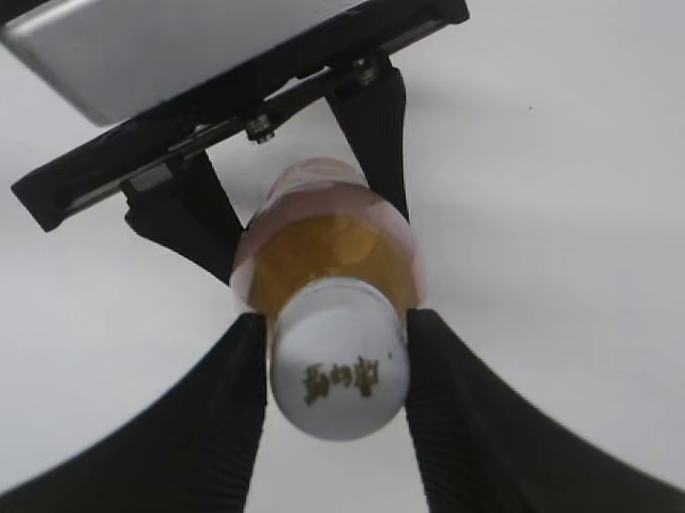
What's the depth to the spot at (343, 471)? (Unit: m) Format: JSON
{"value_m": 0.330}
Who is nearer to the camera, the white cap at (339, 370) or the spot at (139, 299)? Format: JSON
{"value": "white cap at (339, 370)"}
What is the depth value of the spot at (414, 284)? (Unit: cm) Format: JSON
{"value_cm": 15.4}
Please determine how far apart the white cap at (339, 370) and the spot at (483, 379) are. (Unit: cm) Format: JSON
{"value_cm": 2.9}
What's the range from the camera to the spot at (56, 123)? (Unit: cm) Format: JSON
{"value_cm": 28.6}
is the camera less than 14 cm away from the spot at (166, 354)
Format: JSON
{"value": false}
